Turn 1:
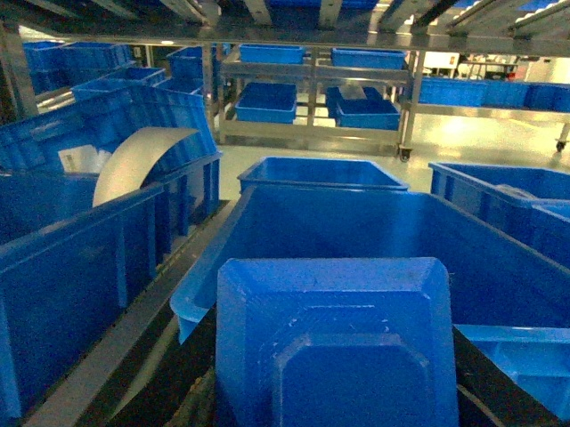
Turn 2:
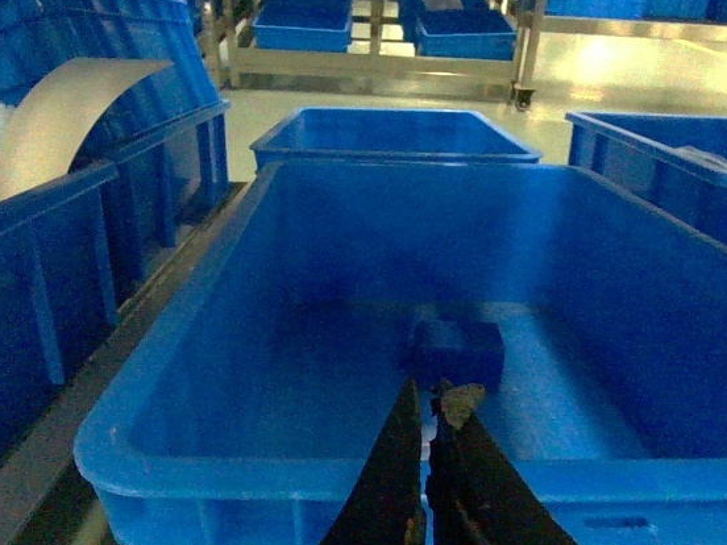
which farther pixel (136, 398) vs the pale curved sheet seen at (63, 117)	the pale curved sheet seen at (63, 117)
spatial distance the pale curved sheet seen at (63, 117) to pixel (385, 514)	516 mm
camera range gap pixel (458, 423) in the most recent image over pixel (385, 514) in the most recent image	20 mm
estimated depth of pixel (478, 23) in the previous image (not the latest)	742 mm
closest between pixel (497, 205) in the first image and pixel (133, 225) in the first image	pixel (133, 225) in the first image
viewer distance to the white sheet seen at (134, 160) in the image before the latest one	569 mm
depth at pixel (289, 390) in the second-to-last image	60 mm
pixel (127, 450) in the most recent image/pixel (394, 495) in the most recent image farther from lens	pixel (127, 450) in the most recent image
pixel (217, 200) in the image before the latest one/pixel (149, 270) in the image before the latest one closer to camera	pixel (149, 270) in the image before the latest one
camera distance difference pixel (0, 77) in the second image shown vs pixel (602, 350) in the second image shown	81 mm
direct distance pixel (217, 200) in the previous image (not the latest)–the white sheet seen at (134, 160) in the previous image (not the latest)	483 mm
